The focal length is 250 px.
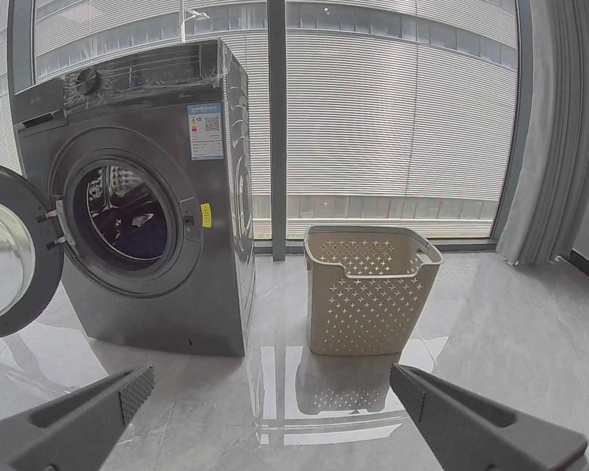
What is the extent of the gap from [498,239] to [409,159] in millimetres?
918

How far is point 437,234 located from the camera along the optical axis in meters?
1.51

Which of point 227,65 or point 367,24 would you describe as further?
point 367,24

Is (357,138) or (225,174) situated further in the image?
(357,138)

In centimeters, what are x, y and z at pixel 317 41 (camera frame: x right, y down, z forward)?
(12.1, -85.7, 97.2)

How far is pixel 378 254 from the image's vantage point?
88.4cm

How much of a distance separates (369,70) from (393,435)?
136.7 cm

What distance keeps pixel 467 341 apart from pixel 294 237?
0.96 meters

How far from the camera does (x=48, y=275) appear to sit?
48.8 centimetres

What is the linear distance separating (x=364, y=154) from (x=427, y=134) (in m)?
0.36

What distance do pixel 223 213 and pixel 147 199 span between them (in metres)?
0.22

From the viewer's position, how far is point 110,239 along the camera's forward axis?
0.60m

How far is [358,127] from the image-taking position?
1170 mm

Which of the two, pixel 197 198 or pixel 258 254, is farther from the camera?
pixel 258 254

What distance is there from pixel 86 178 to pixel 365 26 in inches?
49.47

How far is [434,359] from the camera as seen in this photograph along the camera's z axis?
746 mm

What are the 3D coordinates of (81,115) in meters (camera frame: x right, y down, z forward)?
(-0.458, -0.269, 0.410)

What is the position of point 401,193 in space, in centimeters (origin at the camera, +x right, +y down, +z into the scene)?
(59.0, -22.9, 135.3)

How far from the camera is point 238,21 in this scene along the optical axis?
941 mm

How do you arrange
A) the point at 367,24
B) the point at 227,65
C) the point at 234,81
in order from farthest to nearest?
the point at 367,24
the point at 234,81
the point at 227,65

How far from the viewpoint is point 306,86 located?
41.70 inches

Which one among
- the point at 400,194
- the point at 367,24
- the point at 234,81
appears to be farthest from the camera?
the point at 400,194

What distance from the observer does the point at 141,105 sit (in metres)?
0.42
